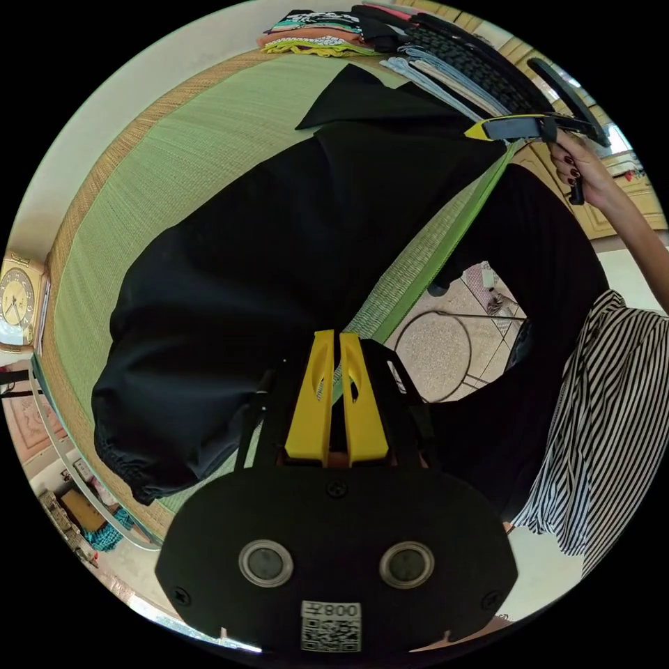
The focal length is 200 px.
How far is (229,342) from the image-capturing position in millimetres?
217

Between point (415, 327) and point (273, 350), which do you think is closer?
point (273, 350)

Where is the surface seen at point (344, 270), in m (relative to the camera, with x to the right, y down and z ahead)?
(0.007, -0.090, 0.239)

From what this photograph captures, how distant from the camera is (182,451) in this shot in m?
0.23

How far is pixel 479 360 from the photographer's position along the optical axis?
3.473ft

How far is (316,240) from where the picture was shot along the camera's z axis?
0.23 meters

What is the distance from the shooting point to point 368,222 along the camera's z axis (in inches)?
9.32

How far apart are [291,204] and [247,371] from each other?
8.58 inches

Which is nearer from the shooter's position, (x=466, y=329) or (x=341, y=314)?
(x=341, y=314)

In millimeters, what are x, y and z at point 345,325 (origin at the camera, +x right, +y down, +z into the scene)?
(9, -21, 250)

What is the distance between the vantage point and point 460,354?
102.4cm

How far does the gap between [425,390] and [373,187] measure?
1.02 meters

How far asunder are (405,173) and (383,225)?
11.7 centimetres

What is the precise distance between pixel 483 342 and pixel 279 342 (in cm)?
127.9

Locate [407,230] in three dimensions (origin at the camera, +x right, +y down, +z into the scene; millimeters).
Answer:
(99, -160, 248)

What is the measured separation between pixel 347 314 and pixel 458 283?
99.2 cm

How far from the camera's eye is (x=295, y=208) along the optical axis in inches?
8.38

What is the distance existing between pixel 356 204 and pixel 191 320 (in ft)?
0.86

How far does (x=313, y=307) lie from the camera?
0.24 meters

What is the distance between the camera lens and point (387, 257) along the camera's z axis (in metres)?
0.25

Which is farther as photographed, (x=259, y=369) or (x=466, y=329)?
(x=466, y=329)
